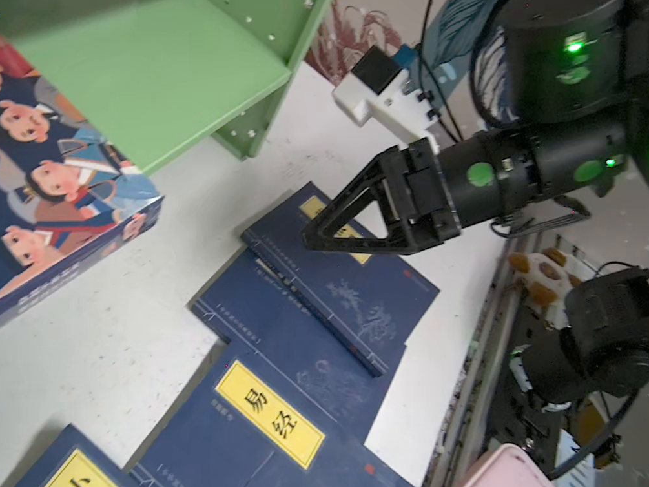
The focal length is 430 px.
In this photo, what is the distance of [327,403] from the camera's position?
0.386 metres

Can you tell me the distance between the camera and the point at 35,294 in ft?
0.610

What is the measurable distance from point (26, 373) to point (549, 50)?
38.3 cm

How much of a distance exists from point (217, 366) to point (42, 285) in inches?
7.22

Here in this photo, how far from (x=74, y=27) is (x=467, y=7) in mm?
541

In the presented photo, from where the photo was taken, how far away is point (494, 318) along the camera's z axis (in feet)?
1.938

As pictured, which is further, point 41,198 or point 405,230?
point 405,230

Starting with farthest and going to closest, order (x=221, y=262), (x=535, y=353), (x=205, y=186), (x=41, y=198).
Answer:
(x=535, y=353) > (x=205, y=186) > (x=221, y=262) > (x=41, y=198)

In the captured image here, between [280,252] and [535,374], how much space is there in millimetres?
297

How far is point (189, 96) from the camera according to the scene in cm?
34.8

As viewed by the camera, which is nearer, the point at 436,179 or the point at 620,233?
the point at 436,179

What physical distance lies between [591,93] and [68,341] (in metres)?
0.378

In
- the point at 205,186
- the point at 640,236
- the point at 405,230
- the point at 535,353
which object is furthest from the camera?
the point at 640,236

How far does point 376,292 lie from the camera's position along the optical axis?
1.555ft

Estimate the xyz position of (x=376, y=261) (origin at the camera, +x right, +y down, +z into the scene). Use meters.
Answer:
(0.052, 0.019, 0.499)

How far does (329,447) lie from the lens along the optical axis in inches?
13.78

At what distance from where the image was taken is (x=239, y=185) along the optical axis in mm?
503

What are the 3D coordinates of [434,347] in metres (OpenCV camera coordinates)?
(0.113, 0.107, 0.508)

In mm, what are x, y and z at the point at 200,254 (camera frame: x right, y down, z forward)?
(-125, 10, 420)

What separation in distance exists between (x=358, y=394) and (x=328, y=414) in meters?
0.044

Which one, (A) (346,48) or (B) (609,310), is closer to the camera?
(B) (609,310)

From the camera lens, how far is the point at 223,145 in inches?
20.81

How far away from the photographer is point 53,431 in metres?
0.270
